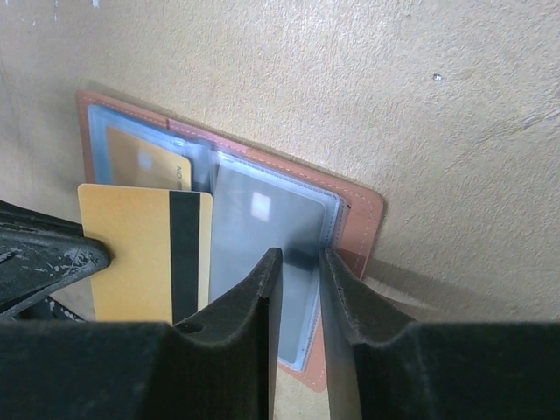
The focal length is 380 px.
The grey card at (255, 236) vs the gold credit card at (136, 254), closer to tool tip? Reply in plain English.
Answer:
Of the grey card at (255, 236) and the gold credit card at (136, 254), the one the claw is nearest to is the grey card.
